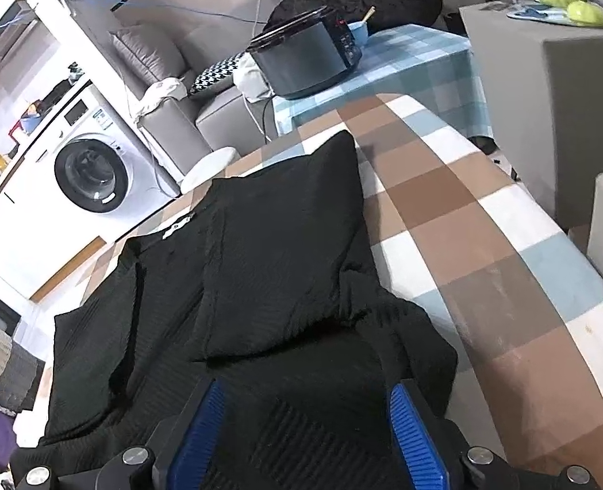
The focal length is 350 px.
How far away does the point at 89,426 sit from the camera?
28.1cm

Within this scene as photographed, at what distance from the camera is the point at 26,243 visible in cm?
208.5

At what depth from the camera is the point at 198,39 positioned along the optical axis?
6.181 feet

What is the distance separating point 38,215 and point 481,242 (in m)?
2.613

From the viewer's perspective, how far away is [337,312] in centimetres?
23.5

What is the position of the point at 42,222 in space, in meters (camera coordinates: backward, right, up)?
(-1.999, -1.816, 0.239)

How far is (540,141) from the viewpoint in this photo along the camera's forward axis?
497mm

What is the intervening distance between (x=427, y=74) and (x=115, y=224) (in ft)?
6.593

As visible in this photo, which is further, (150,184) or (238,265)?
(150,184)

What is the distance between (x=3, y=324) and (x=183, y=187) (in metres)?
2.190

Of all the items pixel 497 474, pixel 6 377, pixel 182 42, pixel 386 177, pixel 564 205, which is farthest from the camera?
pixel 182 42

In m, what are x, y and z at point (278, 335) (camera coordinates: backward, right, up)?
(-0.249, -0.017, -0.065)

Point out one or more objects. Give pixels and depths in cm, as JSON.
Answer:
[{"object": "dark electric cooker", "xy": [308, 57], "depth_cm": 84.0}, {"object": "white front-loading washing machine", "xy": [90, 174], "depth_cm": 181.3}]

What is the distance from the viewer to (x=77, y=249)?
7.195 feet

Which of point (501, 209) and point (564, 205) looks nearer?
point (501, 209)

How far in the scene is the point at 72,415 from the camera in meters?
0.303

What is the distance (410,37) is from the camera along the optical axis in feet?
3.260

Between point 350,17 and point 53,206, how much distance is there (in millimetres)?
2066
